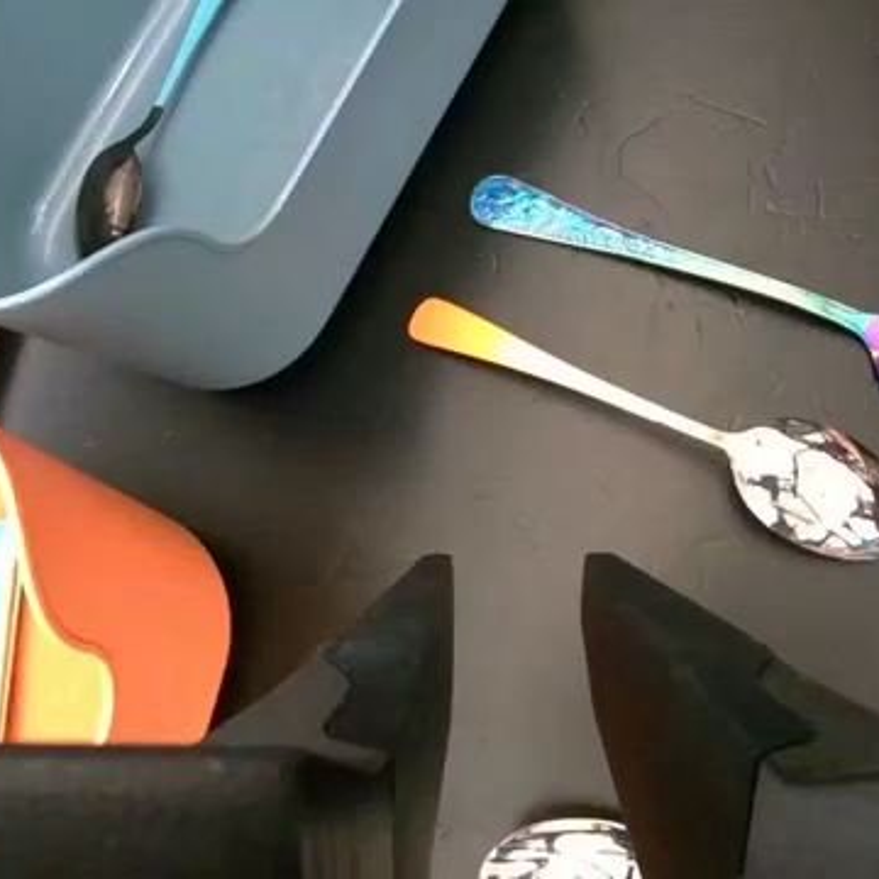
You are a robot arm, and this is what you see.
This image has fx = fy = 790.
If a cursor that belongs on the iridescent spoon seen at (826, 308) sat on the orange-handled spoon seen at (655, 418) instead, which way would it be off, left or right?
left

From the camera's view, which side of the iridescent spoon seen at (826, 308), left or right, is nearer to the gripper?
left

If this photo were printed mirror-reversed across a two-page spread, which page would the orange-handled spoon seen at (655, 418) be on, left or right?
left

